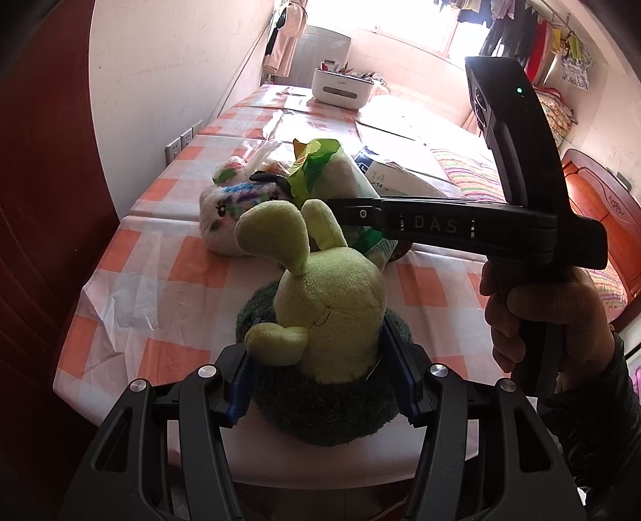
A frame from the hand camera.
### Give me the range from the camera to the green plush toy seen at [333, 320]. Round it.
Looks like 10 cm.

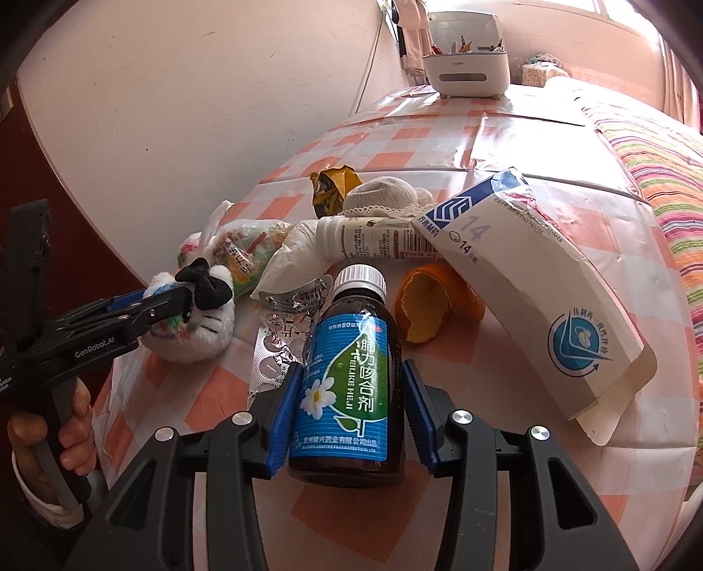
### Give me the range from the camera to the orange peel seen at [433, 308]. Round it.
Looks like 14 cm.

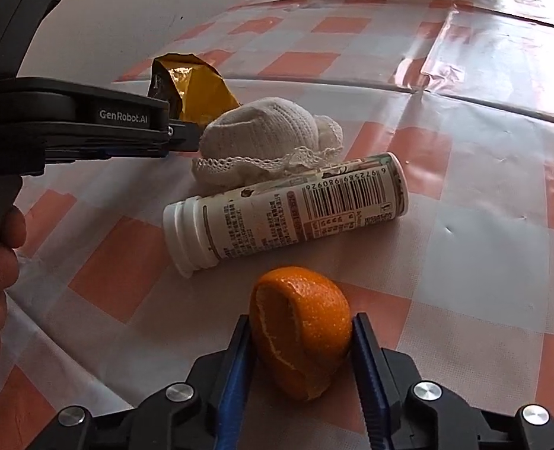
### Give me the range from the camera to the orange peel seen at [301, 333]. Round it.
Looks like 10 cm.

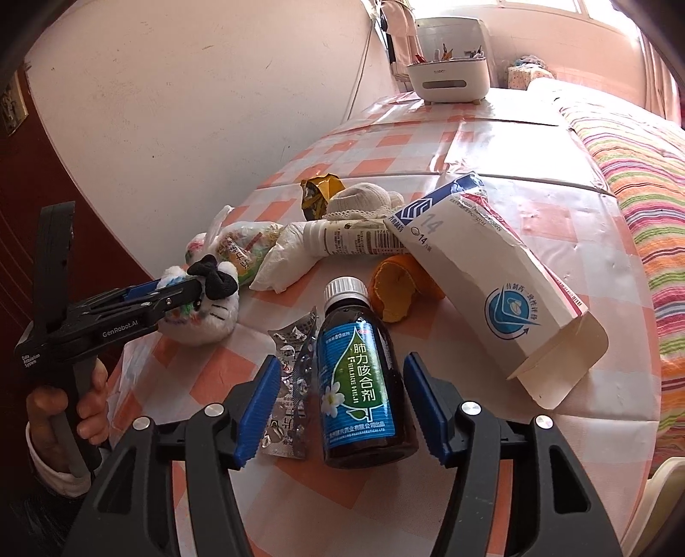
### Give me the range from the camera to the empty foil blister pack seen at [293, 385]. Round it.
Looks like 16 cm.

